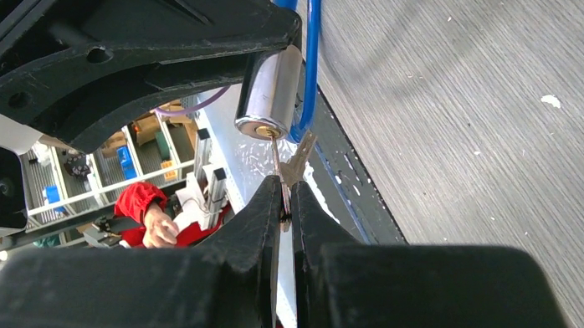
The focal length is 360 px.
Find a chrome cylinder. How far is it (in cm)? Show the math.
Location: (269, 90)
Edges: (260, 138), (277, 52)
Size in the image = √((277 − 260)² + (138 − 52)²) = 88 px
True size ≈ 3.9 cm
Depth = focal length × true size / size in the image = 360 × 3.9 / 88 = 16.0 cm
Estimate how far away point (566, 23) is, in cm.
18.7
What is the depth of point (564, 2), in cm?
18.5
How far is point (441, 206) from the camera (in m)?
0.30
